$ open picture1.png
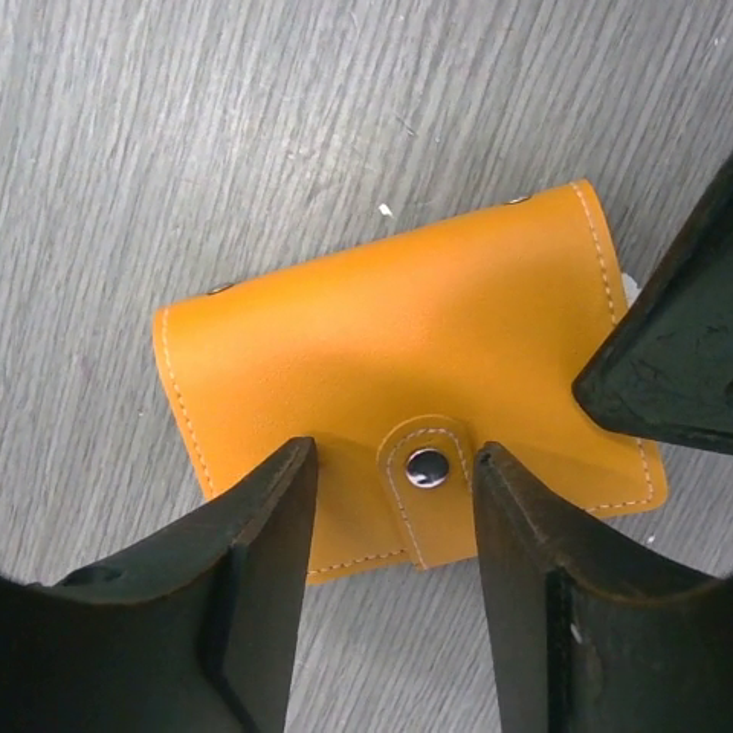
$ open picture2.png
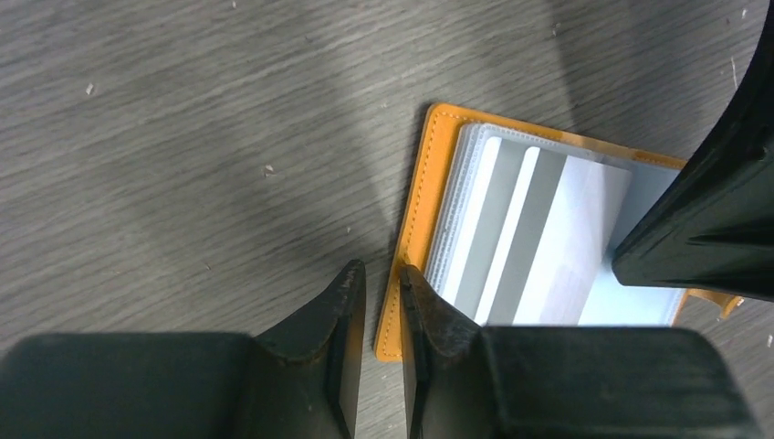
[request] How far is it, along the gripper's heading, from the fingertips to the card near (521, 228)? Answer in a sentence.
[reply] Projected onto the approach axis, the distance from the fingertips to the card near (521, 228) comes to 1.2 cm.
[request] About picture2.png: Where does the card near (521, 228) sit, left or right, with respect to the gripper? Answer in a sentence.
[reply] To line up with the card near (521, 228), the gripper must shift right.
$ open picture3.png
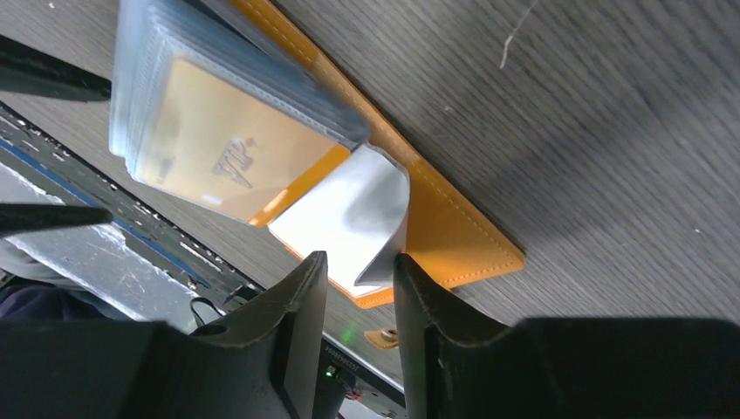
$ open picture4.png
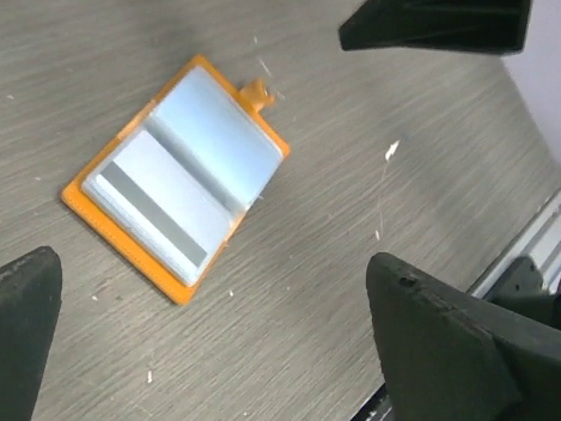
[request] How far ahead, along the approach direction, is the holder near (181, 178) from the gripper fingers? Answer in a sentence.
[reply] In the pointing direction, the distance still to close between the jaws and the holder near (181, 178) is 14.9 cm.
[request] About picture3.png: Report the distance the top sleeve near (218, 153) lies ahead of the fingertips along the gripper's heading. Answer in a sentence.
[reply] The axial distance from the jaws to the top sleeve near (218, 153) is 1.8 cm.
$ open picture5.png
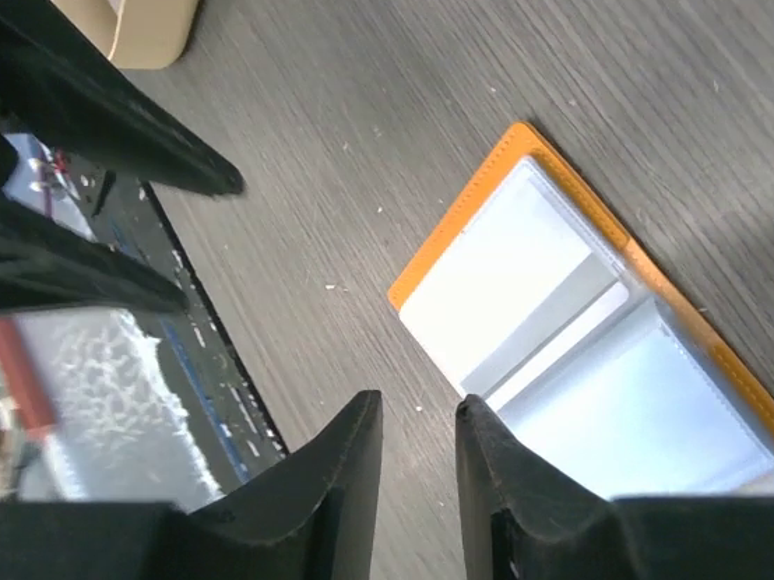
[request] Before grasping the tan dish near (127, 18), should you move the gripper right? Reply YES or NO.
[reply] NO
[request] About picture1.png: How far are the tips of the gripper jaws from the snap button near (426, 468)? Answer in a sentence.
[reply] Distance from the claw tips to the snap button near (426, 468) is estimated at 0.9 cm.
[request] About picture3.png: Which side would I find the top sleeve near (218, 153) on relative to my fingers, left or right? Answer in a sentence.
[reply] To reach the top sleeve near (218, 153), the hand has to go left.
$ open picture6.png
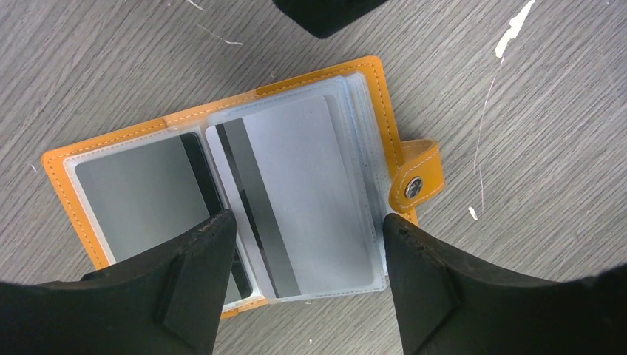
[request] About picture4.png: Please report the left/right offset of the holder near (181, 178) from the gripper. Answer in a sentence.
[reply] Taken left-right from the claw, the holder near (181, 178) is located 2.4 cm to the left.
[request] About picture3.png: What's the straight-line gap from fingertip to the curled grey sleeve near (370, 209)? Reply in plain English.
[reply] Distance from the fingertips to the curled grey sleeve near (370, 209): 2.4 cm.
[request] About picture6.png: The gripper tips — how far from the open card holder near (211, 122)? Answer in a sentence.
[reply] From the end effector fingertips to the open card holder near (211, 122) it is 6.0 cm.
